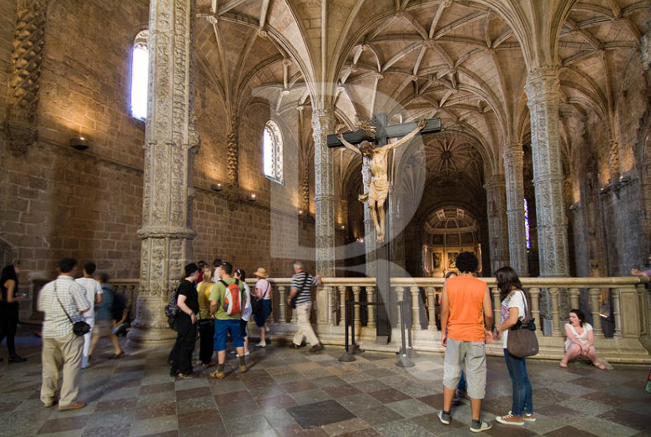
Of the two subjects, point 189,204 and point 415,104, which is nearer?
point 189,204

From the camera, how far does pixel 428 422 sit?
334 cm

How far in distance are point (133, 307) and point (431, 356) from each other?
6.81 meters

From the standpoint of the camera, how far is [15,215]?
28.0ft

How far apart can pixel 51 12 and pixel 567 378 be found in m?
13.1

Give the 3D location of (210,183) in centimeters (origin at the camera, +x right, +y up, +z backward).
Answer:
(-454, 139, -1503)

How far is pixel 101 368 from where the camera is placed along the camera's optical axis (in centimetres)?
510

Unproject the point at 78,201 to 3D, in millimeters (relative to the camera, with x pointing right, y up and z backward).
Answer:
(-6543, 443, -10050)

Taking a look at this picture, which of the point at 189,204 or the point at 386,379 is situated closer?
the point at 386,379

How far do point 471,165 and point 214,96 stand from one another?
2616cm

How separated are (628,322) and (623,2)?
1335 centimetres

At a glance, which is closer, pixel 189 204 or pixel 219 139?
pixel 189 204

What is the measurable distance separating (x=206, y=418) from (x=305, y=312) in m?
3.05

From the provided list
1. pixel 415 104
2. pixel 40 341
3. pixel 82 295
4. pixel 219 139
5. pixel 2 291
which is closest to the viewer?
pixel 82 295

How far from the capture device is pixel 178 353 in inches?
182

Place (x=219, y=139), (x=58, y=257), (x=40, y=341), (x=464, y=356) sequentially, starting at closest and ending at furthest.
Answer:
(x=464, y=356)
(x=40, y=341)
(x=58, y=257)
(x=219, y=139)

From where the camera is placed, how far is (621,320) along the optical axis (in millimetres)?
5644

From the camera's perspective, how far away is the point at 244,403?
12.4 feet

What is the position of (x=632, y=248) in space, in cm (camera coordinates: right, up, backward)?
(1279, -125, -1596)

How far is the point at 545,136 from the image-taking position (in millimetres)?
11009

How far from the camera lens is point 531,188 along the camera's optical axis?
30639 millimetres

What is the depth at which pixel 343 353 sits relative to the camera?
5891mm

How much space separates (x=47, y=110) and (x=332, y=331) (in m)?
8.80
